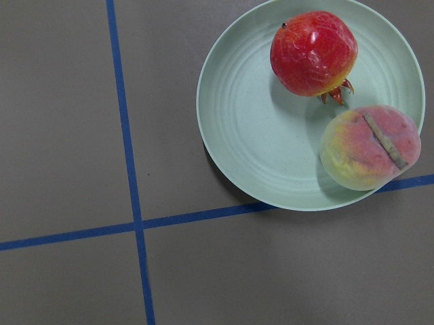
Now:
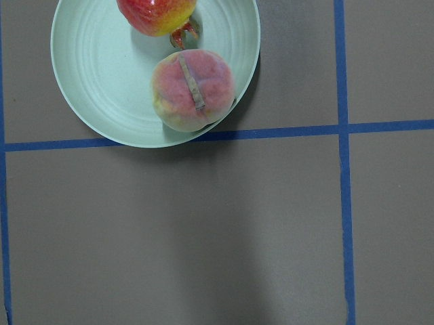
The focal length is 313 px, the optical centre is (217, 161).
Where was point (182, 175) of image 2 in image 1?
[344, 233]
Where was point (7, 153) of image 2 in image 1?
[145, 230]
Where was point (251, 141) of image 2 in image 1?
[416, 190]
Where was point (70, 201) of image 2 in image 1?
[222, 275]
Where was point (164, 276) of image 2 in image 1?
out of view
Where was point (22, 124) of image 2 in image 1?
[159, 198]
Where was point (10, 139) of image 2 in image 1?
[148, 215]
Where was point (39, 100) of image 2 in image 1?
[176, 171]
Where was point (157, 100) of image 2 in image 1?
[344, 162]
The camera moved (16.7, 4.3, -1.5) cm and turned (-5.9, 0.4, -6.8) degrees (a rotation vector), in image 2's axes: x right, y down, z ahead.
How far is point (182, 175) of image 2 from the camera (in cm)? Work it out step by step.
In image 1: (344, 233)
Lens distortion: small
Corrected for the turn = (344, 233) rotated by (5.9, -0.4, 6.8) degrees = (332, 214)
Parallax in x = 332 - 182 = 150 px
Pixels from centre = 332 - 217 = 115 px
Depth = (focal length * move right - pixels from centre * move ahead) / parallax = (313 * 16.7 - 115 * (-1.5)) / 150 = (5227.1 - (-172.5)) / 150 = 5399.6 / 150 = 36.0 cm
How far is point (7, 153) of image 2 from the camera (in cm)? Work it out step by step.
In image 1: (145, 230)
Lens distortion: small
Corrected for the turn = (145, 230) rotated by (5.9, -0.4, 6.8) degrees = (138, 188)
Parallax in x = 138 - 7 = 131 px
Pixels from centre = 138 - 217 = -79 px
Depth = (focal length * move right - pixels from centre * move ahead) / parallax = (313 * 16.7 - (-79) * (-1.5)) / 131 = (5227.1 - 118.5) / 131 = 5108.6 / 131 = 39.0 cm
